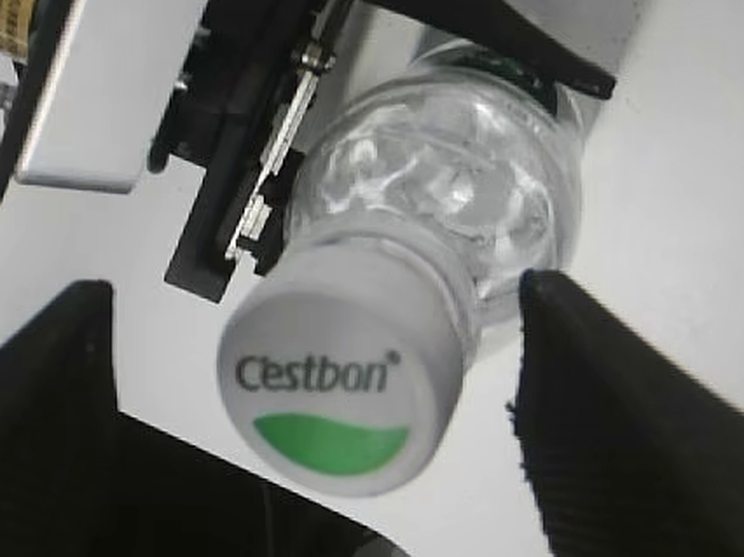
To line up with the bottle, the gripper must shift right.
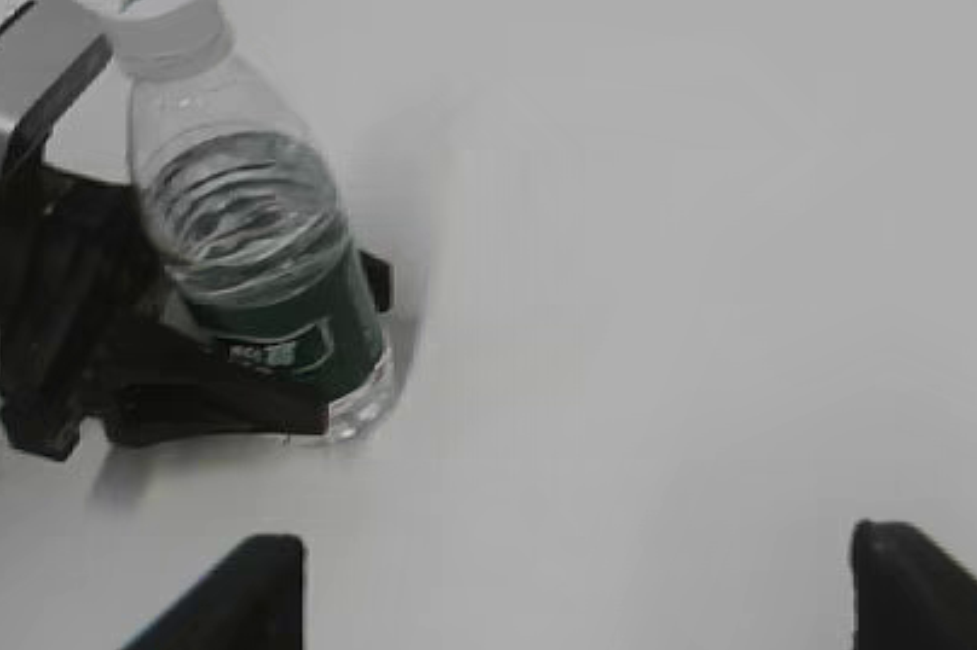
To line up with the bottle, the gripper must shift left.
